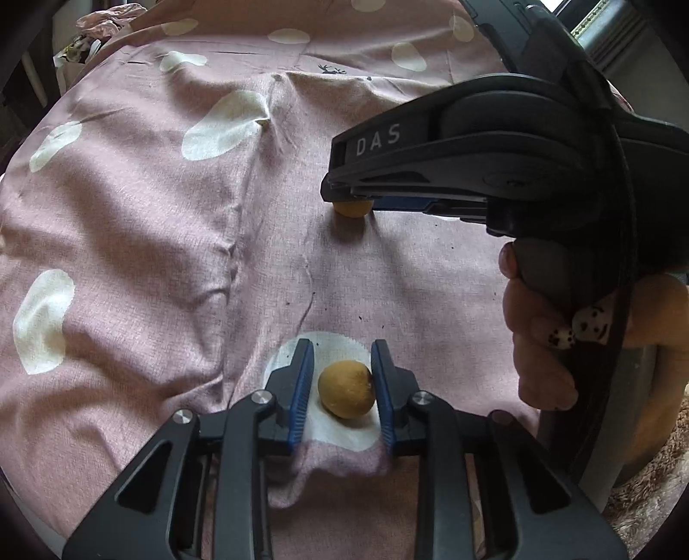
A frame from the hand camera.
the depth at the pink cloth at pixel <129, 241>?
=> About 0.097 meters.
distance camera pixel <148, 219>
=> Close to 0.099 meters.
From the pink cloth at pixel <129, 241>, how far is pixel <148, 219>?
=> Somewhere around 0.015 meters.
